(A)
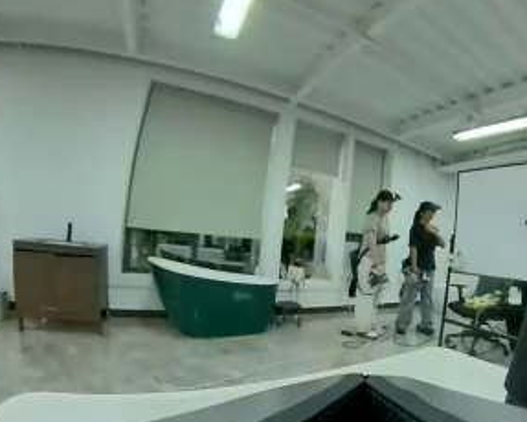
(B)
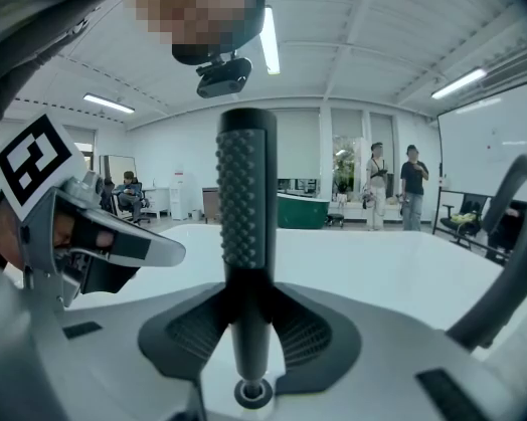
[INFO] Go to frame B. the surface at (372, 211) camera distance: 2.32 meters
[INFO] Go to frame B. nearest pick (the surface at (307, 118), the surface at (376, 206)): the surface at (376, 206)
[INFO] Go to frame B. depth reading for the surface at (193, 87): 2.32 meters
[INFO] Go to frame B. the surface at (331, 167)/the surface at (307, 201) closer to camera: the surface at (307, 201)
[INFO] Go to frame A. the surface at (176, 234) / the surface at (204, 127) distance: 1.22 meters
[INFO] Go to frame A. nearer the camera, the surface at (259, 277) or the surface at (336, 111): the surface at (259, 277)
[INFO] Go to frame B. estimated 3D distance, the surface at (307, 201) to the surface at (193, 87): 3.13 meters
